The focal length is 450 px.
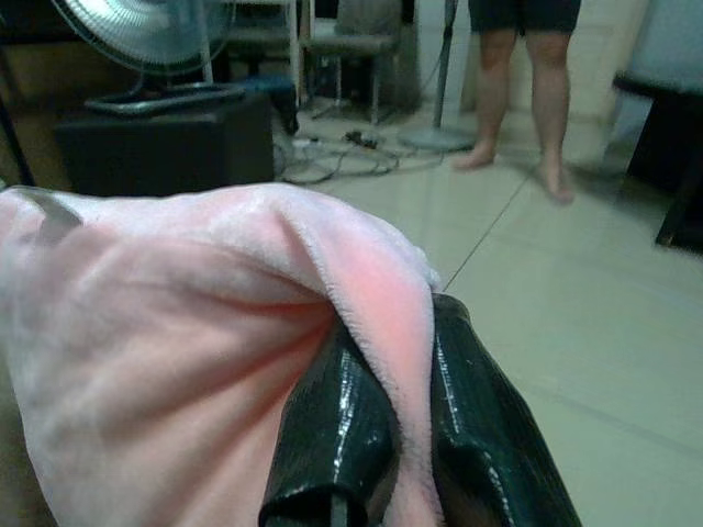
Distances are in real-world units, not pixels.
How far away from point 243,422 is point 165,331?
3.1cm

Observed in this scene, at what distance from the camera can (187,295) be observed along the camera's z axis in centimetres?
10.8

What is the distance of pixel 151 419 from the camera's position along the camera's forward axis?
4.33 inches

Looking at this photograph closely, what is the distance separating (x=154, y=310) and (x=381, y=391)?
0.076m

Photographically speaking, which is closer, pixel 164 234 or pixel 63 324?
pixel 164 234

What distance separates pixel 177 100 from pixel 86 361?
107.4cm

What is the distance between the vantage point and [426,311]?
2.82 inches

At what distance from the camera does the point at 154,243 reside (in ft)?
0.368

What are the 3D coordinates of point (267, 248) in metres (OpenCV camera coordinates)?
(-0.018, -0.003, 0.088)

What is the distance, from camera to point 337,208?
96mm

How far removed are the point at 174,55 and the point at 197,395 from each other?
116.3 cm

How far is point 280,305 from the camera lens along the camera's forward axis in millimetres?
97

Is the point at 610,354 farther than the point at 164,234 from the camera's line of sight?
Yes

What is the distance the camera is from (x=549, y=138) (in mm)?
1446

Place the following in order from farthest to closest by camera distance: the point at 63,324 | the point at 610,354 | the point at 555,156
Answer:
the point at 555,156 > the point at 610,354 > the point at 63,324

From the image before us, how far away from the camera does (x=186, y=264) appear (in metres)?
0.104

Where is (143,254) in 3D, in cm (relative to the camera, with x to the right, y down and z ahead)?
(-5.4, -0.3, 11.4)

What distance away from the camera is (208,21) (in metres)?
1.104

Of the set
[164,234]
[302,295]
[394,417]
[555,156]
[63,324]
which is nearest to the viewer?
[394,417]

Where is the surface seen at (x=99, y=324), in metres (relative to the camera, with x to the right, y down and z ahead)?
(-0.072, 0.017, 0.124)

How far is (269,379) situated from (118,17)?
3.812ft

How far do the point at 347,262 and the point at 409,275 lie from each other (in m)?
0.012

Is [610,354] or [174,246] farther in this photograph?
[610,354]
